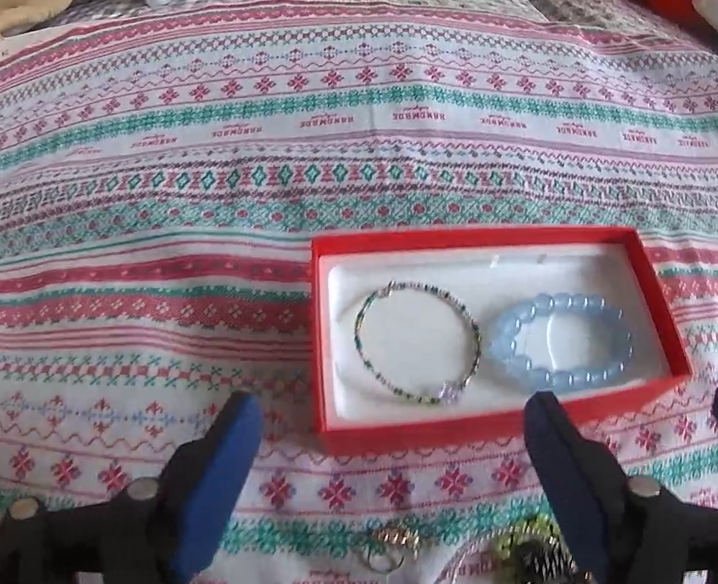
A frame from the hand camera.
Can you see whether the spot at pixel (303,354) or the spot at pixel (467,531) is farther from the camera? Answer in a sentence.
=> Of the spot at pixel (303,354) and the spot at pixel (467,531), the camera is farther from the spot at pixel (303,354).
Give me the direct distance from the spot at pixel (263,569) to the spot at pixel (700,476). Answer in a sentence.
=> The distance from the spot at pixel (263,569) to the spot at pixel (700,476) is 0.247 metres.
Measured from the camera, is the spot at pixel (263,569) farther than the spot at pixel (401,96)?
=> no
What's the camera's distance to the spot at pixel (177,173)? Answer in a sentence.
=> The spot at pixel (177,173) lies at roughly 0.279 metres from the camera.
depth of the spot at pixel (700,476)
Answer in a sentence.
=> The estimated depth of the spot at pixel (700,476) from the camera is 0.187 metres.
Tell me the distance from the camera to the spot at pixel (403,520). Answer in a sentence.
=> The camera depth at the spot at pixel (403,520) is 0.188 metres.
